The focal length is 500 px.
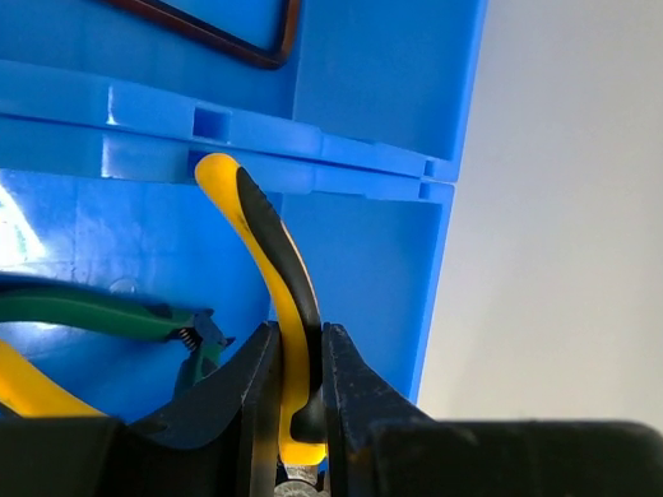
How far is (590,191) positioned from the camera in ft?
1.00

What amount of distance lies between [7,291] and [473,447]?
214mm

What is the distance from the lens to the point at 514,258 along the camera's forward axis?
1.183 ft

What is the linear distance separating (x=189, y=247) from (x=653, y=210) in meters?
0.26

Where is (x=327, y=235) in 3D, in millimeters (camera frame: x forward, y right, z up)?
(297, -3, 8)

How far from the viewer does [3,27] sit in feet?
0.60

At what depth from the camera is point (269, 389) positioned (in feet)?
0.34

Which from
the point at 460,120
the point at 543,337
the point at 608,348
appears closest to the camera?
the point at 460,120

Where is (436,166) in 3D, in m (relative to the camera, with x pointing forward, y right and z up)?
(0.242, 0.050, 0.039)

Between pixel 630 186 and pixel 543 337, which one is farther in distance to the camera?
pixel 543 337

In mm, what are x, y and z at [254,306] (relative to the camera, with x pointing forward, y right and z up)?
(322, -50, -38)

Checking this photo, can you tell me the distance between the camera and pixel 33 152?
0.11m

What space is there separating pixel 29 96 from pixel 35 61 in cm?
10.5

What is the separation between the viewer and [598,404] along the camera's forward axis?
0.39m

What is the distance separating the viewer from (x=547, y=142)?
302 mm

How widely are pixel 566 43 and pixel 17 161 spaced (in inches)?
10.42

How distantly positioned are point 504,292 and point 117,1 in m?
0.31

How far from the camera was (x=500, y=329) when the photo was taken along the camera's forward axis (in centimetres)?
40.6

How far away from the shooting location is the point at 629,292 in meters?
0.33

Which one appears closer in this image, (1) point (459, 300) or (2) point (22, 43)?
(2) point (22, 43)

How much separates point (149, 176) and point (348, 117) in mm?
184

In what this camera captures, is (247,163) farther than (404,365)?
No

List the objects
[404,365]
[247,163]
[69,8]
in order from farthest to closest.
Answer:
[404,365]
[69,8]
[247,163]
